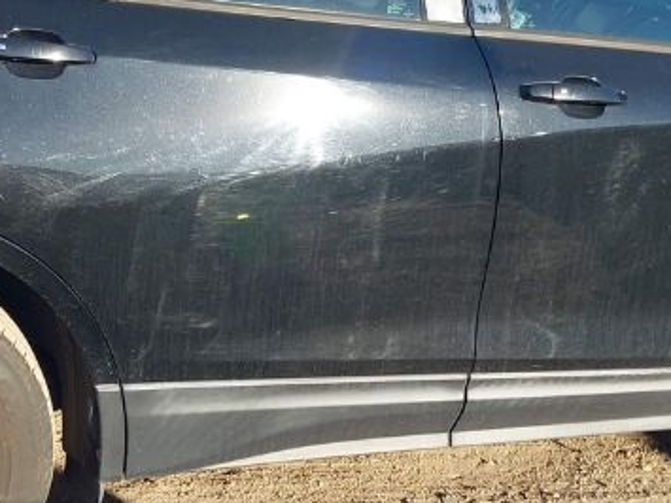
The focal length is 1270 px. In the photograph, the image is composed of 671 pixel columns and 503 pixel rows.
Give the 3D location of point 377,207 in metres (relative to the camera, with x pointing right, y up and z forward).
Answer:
(0.09, 0.10, 2.80)

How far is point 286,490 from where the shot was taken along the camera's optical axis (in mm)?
3611

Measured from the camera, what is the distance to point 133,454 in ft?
9.33

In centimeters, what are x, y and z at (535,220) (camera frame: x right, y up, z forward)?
(46, 7, 296)

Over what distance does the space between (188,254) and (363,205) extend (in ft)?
1.32

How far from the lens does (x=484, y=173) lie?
2873 millimetres

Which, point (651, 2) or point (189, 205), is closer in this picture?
point (189, 205)

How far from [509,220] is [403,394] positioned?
474mm

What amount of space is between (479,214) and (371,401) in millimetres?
501

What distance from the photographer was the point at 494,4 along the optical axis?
117 inches

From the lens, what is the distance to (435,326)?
2.96 meters

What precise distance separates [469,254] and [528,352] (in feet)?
1.08

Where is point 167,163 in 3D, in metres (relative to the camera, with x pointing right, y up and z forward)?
(-0.35, 0.18, 2.62)

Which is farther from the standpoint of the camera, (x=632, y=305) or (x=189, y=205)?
(x=632, y=305)

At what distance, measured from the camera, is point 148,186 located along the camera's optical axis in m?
2.62

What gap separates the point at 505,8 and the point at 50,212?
1184 millimetres

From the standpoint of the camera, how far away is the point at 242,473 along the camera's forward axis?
3689 millimetres

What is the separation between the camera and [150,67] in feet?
8.58

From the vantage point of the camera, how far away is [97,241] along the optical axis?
8.60ft

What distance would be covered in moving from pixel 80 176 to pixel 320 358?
2.30 feet

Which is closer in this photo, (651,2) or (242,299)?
(242,299)
